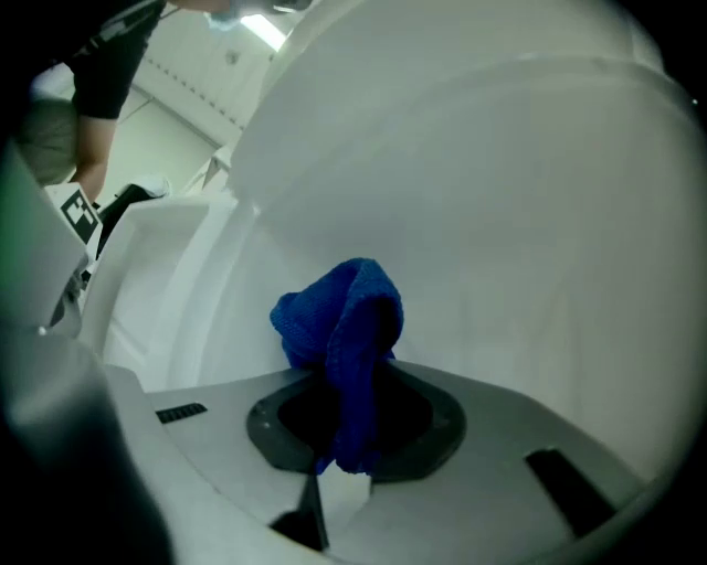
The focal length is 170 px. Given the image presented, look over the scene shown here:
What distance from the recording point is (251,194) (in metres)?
0.120

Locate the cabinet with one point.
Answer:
[519,200]

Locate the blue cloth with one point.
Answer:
(345,321)
